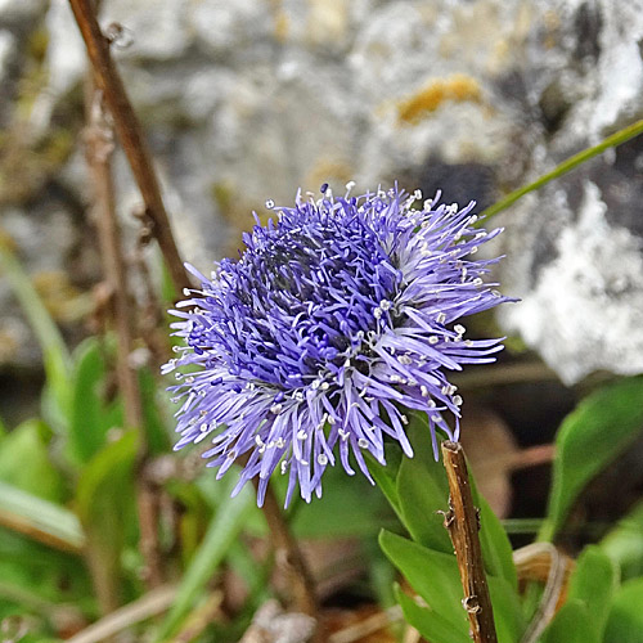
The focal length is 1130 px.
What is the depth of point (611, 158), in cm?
9.1
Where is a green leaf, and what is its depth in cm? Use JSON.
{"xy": [108, 509], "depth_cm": 10.2}
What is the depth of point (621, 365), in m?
0.09
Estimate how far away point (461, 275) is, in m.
0.07
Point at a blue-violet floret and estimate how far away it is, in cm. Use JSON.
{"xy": [331, 336], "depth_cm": 6.9}
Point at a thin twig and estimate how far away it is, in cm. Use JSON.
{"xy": [120, 315], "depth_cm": 10.4}
